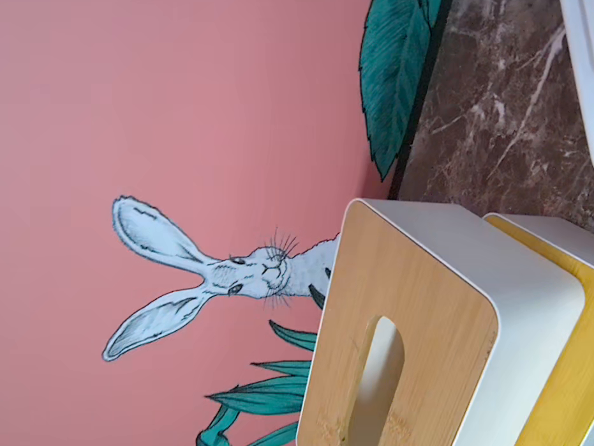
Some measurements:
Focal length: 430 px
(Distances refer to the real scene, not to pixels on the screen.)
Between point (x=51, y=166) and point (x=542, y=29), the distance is 406 mm.
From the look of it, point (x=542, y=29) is 342 mm from the camera.
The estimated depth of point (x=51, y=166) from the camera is 394 mm.
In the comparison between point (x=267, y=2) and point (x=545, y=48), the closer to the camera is point (x=545, y=48).
